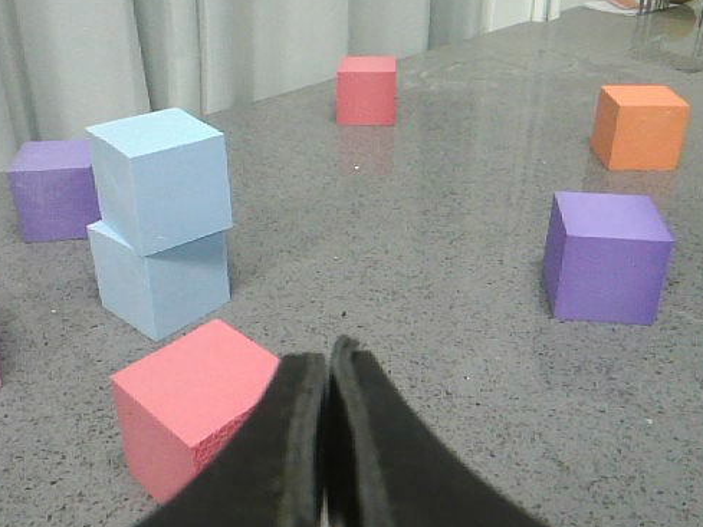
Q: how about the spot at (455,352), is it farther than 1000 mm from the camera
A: No.
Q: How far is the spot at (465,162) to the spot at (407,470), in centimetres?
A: 60.8 cm.
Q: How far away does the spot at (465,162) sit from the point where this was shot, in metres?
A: 0.668 m.
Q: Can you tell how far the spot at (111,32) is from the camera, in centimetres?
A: 68.1 cm.
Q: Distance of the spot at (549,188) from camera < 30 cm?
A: No.
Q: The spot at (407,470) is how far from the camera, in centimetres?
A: 8.0 cm.
